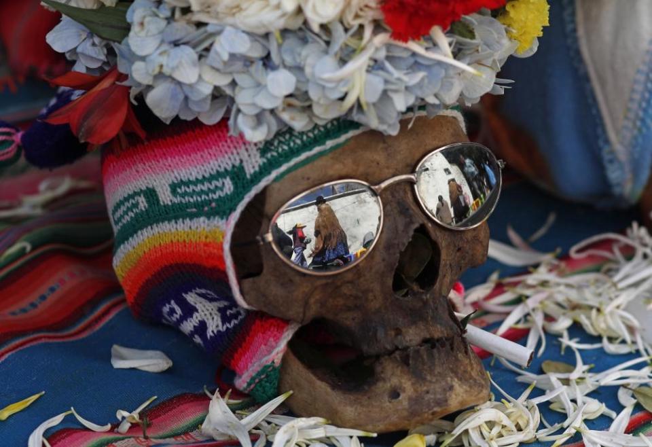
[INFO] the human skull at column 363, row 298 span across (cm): 13.3
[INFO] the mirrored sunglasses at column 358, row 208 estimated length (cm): 13.8
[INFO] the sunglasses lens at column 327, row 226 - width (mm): 61
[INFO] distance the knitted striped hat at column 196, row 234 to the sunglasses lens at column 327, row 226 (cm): 8.3
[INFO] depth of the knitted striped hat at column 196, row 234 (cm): 69.8
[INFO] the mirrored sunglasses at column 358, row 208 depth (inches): 26.3
